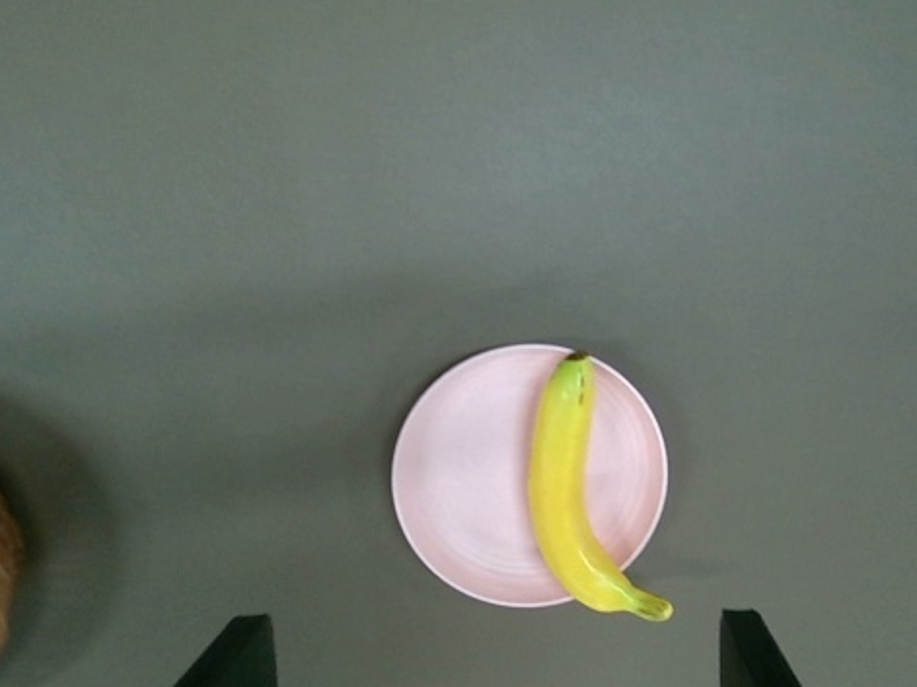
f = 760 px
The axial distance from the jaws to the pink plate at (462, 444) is 38.3 centimeters.
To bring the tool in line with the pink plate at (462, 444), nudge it left.
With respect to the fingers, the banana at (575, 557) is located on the right.
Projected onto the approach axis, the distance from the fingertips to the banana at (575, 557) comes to 35.4 centimeters.
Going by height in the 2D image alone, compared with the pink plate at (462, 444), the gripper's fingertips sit lower.
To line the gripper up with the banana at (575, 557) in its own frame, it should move 3.3 centimeters right and 12.7 centimeters down.
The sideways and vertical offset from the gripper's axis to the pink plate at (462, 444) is 4.8 centimeters left and 5.3 centimeters down.
